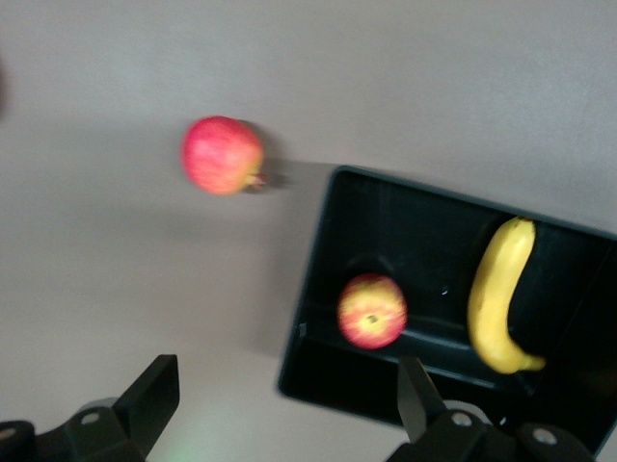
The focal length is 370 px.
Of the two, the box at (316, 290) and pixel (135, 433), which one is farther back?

box at (316, 290)

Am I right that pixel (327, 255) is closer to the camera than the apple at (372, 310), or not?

no

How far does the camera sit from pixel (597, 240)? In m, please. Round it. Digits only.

0.40

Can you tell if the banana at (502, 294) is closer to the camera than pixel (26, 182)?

yes

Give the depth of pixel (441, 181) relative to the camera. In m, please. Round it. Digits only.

0.40

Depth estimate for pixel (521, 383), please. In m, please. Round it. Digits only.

0.45

